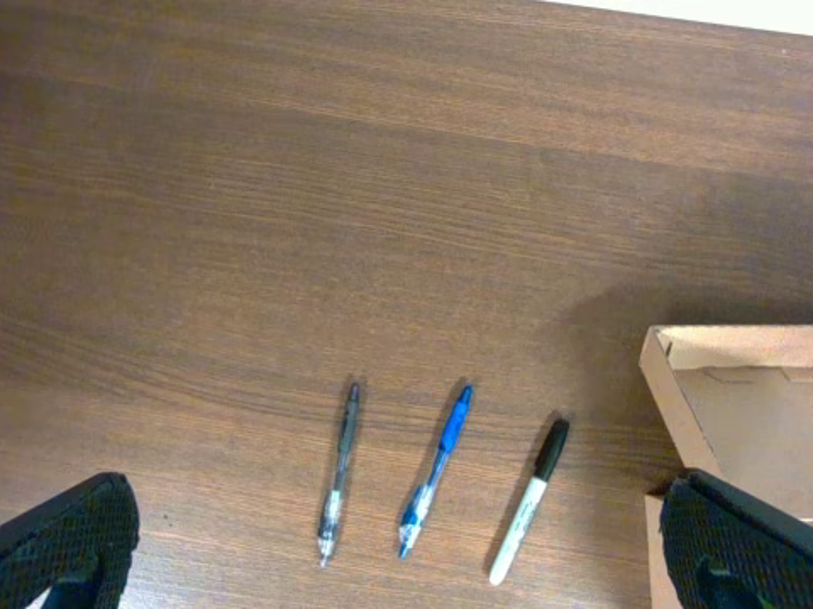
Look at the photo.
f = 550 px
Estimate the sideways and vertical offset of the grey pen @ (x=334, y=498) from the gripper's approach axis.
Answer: 5.7 cm left, then 25.7 cm down
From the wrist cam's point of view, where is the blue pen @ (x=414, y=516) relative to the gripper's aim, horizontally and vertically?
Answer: 0.6 cm right, then 26.6 cm down
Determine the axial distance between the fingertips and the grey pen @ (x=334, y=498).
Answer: approx. 25.3 cm
